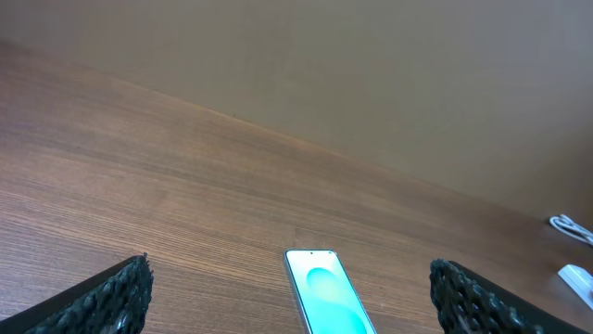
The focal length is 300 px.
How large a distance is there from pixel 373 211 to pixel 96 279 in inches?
18.02

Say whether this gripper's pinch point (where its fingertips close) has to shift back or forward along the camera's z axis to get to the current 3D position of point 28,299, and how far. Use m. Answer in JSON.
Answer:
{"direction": "forward", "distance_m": 0.117}

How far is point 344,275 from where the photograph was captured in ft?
1.11

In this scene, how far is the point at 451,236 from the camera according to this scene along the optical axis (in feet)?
1.71

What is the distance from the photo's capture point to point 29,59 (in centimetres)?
49.0

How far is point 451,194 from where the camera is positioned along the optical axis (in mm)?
689

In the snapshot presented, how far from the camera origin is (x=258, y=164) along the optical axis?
0.48m

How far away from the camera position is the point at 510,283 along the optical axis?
18.27 inches

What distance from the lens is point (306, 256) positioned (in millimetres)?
340

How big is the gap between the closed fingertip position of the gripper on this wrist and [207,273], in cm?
21.6

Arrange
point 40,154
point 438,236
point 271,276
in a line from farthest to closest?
point 438,236 > point 40,154 > point 271,276

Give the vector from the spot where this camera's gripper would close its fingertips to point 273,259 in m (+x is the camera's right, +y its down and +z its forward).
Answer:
(-0.025, 0.066, 0.234)

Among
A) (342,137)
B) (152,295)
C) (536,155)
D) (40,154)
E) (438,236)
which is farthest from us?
(536,155)

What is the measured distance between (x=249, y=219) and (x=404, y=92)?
40.7cm

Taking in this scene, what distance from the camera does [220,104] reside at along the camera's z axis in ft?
1.91

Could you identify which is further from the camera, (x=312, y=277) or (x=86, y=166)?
(x=86, y=166)

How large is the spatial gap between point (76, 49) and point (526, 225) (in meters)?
1.01

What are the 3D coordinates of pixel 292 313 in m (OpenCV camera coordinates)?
(-0.005, 0.136, 0.282)

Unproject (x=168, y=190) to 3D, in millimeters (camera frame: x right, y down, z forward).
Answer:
(-154, 27, 357)

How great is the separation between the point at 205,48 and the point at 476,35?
490mm

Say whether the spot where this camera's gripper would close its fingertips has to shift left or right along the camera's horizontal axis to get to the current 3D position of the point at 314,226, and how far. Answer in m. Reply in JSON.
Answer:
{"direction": "right", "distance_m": 0.024}

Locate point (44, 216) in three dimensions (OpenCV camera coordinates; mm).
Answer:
(-229, 44, 270)

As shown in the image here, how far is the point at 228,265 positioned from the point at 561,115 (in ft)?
2.43

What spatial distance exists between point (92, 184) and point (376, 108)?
493 mm

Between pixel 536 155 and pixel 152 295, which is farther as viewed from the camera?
pixel 536 155

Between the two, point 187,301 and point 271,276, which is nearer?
point 187,301

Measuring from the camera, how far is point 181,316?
241 mm
